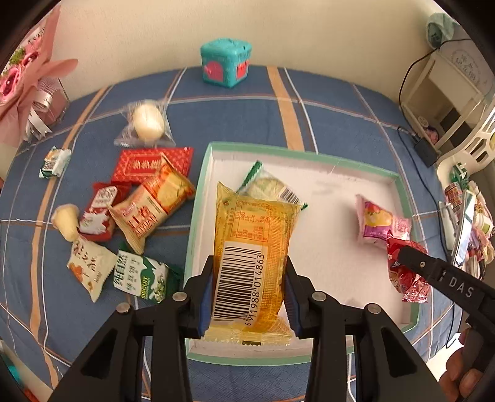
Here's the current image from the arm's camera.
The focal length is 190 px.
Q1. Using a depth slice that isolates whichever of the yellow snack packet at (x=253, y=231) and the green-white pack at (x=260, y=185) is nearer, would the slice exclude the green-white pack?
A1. Yes.

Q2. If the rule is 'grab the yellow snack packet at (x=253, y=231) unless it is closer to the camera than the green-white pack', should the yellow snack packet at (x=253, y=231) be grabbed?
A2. No.

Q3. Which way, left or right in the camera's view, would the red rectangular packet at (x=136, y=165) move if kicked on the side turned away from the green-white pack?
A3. Right.

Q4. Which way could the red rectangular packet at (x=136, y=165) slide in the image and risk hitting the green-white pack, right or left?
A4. Right.

